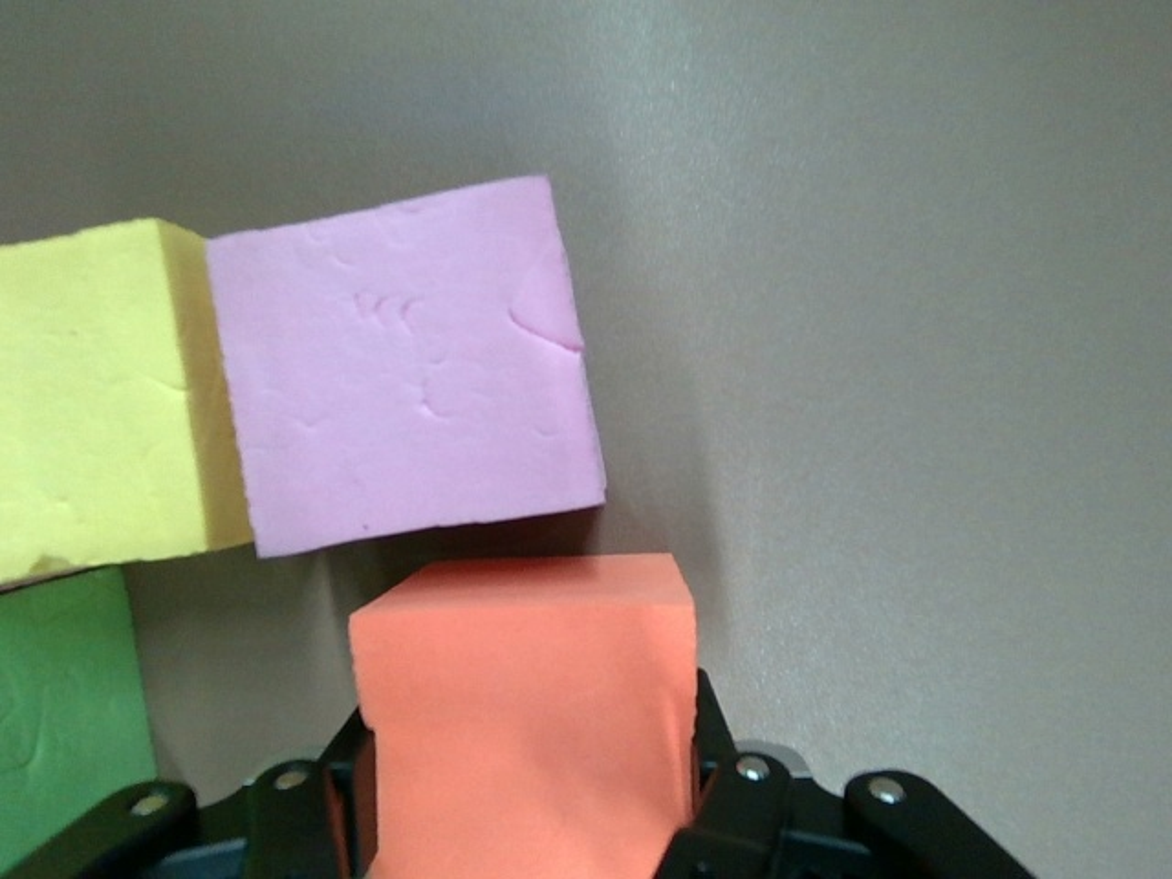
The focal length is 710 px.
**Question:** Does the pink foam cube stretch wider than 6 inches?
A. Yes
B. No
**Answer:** B.

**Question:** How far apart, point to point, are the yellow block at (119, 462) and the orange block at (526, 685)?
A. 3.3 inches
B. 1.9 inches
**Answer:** A.

